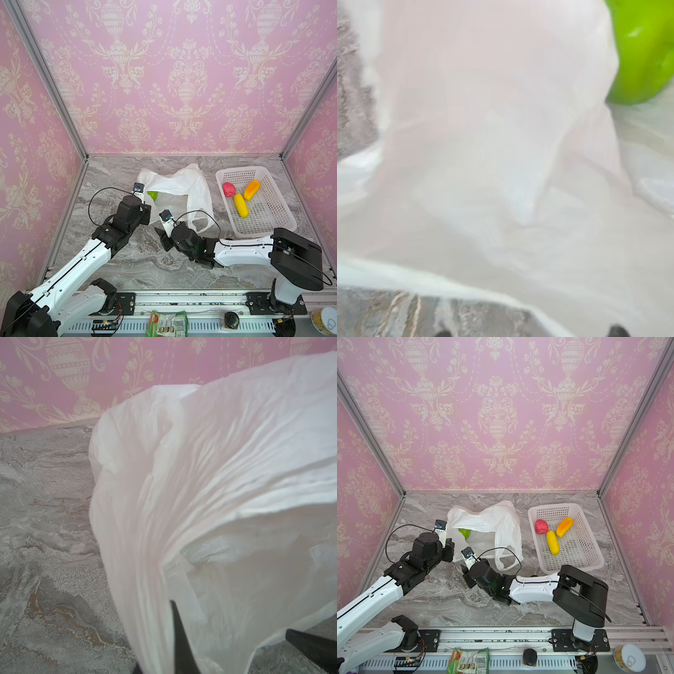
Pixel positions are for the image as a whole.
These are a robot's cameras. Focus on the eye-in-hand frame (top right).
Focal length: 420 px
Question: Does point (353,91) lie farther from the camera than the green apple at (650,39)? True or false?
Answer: True

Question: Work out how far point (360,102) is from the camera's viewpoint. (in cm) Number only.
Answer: 31

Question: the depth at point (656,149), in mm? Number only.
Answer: 248

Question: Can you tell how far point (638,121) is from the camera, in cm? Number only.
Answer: 26

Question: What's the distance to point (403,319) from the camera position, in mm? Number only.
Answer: 228

